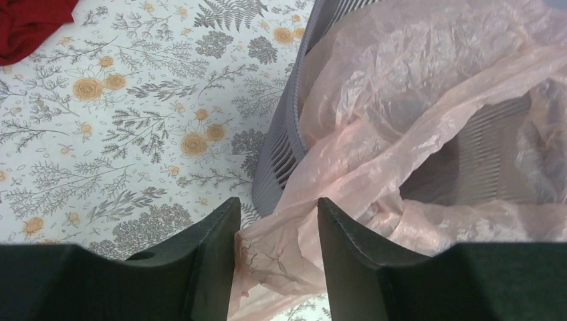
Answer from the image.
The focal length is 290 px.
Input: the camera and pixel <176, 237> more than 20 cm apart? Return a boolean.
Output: False
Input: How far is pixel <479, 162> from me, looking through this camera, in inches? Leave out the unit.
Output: 11.2
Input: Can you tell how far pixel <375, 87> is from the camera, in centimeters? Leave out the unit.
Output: 18.4
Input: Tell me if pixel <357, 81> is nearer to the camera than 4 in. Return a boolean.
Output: False
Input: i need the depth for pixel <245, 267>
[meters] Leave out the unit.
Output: 0.138
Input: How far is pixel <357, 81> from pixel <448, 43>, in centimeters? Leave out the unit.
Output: 7.7
